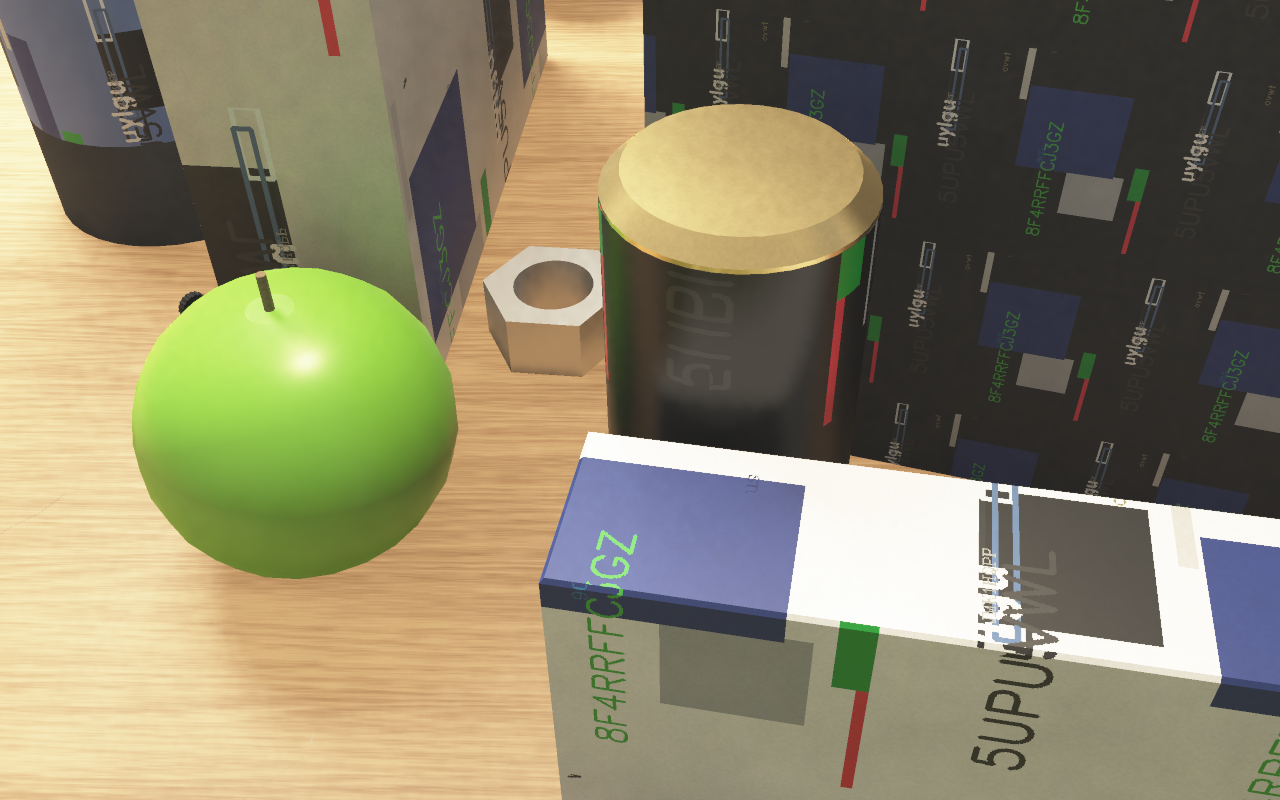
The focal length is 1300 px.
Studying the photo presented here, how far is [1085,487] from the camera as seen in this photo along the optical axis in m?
0.35

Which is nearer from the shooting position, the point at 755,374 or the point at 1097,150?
the point at 755,374

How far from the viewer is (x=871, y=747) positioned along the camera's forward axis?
237mm

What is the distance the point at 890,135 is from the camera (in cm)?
30.1

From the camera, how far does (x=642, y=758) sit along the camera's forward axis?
0.836ft

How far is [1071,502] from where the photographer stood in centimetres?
23.5

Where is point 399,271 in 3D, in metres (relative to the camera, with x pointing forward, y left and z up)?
(0.363, 0.067, 0.036)

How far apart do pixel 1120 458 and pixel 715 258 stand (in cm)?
17.0

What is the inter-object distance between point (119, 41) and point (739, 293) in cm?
26.8

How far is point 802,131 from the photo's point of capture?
248 mm

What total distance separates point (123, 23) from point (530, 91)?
0.539 feet

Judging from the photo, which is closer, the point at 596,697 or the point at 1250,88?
the point at 596,697

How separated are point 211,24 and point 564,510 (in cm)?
16.5

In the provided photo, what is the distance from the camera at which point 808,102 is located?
0.30 m

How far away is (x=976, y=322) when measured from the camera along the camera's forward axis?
1.077ft

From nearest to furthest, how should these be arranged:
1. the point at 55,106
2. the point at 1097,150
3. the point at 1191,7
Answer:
the point at 1191,7
the point at 1097,150
the point at 55,106

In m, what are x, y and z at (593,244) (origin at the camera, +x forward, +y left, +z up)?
(0.451, 0.016, 0.054)

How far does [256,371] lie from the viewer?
29.6 cm

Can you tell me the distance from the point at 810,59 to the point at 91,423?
0.781 feet

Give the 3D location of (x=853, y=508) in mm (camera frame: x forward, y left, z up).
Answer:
(235, -39, -20)

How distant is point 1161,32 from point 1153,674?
135 millimetres

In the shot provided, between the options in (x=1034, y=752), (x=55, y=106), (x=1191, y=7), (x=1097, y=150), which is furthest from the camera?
(x=55, y=106)
